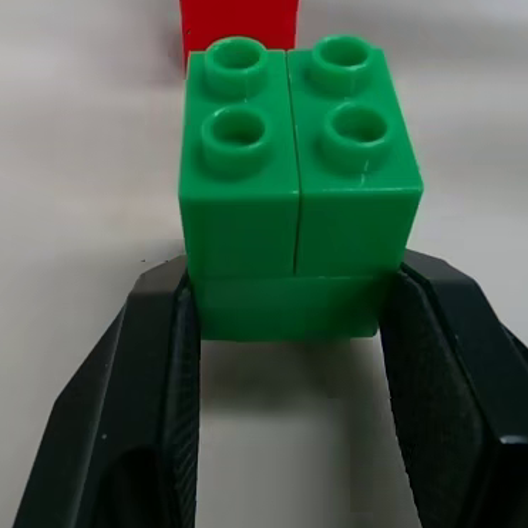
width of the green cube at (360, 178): 16 mm
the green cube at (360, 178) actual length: 39 mm
